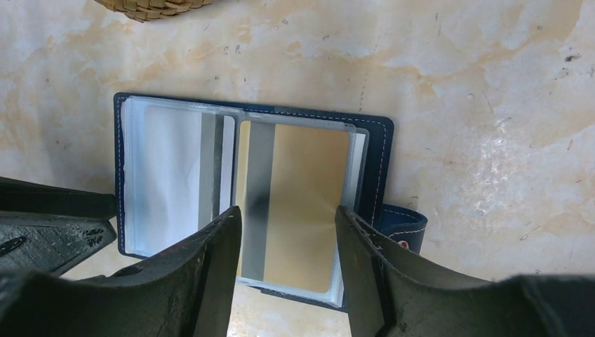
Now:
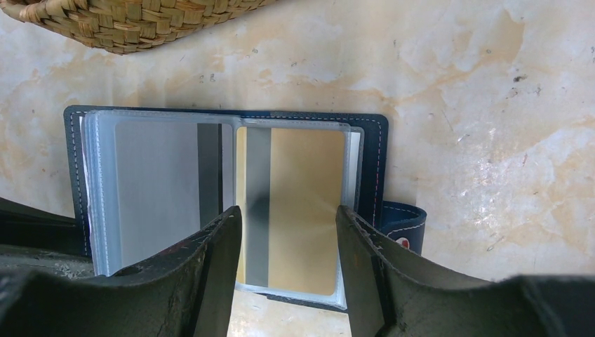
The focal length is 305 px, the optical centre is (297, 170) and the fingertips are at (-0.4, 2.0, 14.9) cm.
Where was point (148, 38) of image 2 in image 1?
[174, 3]
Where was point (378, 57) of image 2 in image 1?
[417, 32]
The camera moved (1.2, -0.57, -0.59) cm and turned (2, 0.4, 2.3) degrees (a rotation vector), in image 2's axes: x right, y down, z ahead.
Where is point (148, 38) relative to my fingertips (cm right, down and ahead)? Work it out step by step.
In image 1: (174, 3)
Lens distortion: small
Corrected for the turn = (174, 3) rotated by (-2, -0.4, -2.3) degrees = (167, 21)
Shift in x = 167 − 148 = 19 px
Pixels from centre = 167 − 297 = -130 px
Depth = (focal length × move right − pixels from centre × move ahead) / shift = (305 × 1.2 − (-130) × (-0.59)) / 19 = (366 − 76.7) / 19 = 289.3 / 19 = 15.2 cm
Right of the camera = (x − centre x) × depth / focal length = (148 − 297) × 15.2 / 305 = -7.4 cm
Down from the camera = (y − centre y) × depth / focal length = (38 − 170) × 15.2 / 305 = -6.6 cm
Offset = (right, down, depth) − fingertips = (-7.4, -6.6, 15.2) − (-0.4, 2.0, 14.9) = (-7.0, -8.6, 0.3) cm
Between the fingers? no
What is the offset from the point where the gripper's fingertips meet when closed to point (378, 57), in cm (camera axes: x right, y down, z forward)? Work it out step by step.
In image 1: (417, 32)
Lens distortion: small
Corrected for the turn = (417, 32) rotated by (-2, -0.4, -2.3) degrees = (407, 40)
Shift in x = 407 − 378 = 29 px
Pixels from centre = 407 − 297 = 110 px
Depth = (focal length × move right − pixels from centre × move ahead) / shift = (305 × 1.2 − 110 × (-0.59)) / 29 = (366 − (-64.9)) / 29 = 430.9 / 29 = 14.9 cm
Right of the camera = (x − centre x) × depth / focal length = (378 − 297) × 14.9 / 305 = 4.0 cm
Down from the camera = (y − centre y) × depth / focal length = (57 − 170) × 14.9 / 305 = -5.5 cm
Offset = (right, down, depth) − fingertips = (4.0, -5.5, 14.9) − (-0.4, 2.0, 14.9) = (4.4, -7.5, 0.0) cm
Between the fingers? no
